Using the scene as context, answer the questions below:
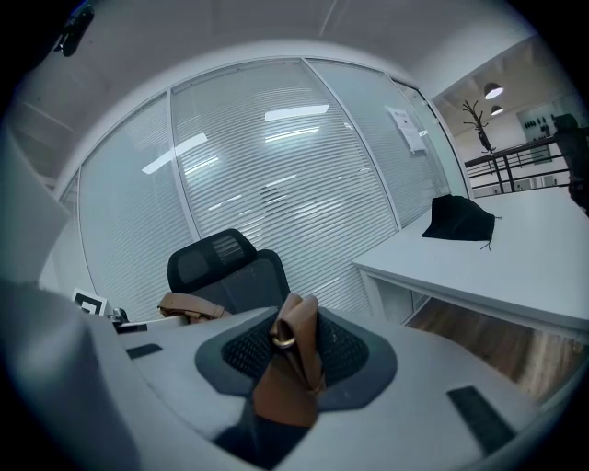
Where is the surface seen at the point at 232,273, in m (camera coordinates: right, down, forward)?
(-0.263, 0.154, 0.534)

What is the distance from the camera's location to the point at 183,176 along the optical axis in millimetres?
553

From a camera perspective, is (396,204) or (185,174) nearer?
(185,174)

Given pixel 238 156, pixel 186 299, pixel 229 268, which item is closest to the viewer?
pixel 186 299

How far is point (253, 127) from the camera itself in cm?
61.2

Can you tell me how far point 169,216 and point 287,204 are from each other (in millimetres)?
591

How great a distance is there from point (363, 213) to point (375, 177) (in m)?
0.25

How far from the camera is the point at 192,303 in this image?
0.588 feet

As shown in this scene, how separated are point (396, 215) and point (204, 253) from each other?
1.05 meters

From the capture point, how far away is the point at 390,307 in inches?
30.96

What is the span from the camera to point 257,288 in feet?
1.80

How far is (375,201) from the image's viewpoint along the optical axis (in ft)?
2.42

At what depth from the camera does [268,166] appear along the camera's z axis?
630 millimetres

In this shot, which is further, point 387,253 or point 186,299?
point 387,253

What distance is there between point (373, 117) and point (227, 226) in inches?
46.99

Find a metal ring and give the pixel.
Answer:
(282, 342)

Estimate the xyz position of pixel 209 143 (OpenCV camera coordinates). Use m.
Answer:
(-0.451, -0.487, 0.573)

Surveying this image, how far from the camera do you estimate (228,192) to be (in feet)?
1.97
